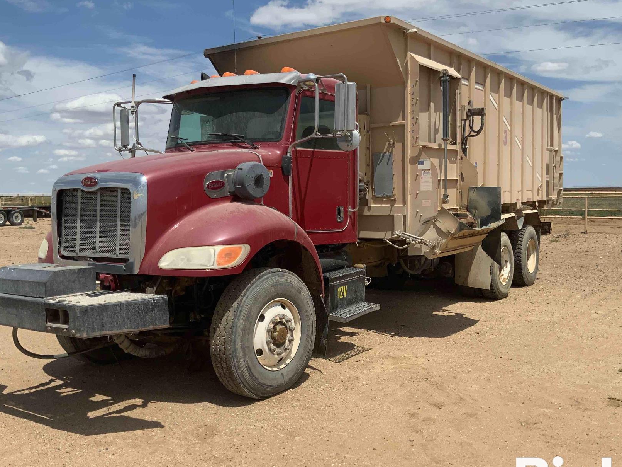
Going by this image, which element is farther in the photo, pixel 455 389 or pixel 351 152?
pixel 351 152

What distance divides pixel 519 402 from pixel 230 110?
3678 mm

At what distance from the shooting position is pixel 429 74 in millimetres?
7313

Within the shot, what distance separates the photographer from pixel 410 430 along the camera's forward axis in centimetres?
442

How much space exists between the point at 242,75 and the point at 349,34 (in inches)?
51.8

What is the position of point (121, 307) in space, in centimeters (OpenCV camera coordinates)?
(-128, 50, 426)

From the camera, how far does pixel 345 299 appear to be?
6252 millimetres

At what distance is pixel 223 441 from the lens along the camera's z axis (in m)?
4.27

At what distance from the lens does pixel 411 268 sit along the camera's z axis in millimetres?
8111

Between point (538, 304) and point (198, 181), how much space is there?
6.16m

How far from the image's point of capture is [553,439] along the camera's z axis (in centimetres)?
423

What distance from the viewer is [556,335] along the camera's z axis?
285 inches

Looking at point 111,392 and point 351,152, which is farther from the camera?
point 351,152

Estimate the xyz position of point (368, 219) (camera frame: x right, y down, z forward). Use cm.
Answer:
(65, -16, 716)

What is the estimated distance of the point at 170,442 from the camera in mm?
4275

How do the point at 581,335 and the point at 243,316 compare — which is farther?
the point at 581,335

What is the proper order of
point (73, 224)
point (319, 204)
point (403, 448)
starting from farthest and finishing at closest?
1. point (319, 204)
2. point (73, 224)
3. point (403, 448)

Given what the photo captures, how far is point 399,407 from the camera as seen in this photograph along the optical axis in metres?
4.88

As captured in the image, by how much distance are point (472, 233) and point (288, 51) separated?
303cm

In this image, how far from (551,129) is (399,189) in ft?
22.0

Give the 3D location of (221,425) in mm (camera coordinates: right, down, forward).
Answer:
(-644, 1386, 4562)

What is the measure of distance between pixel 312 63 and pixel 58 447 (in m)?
4.83

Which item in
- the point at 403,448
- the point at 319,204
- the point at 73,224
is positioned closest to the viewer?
the point at 403,448
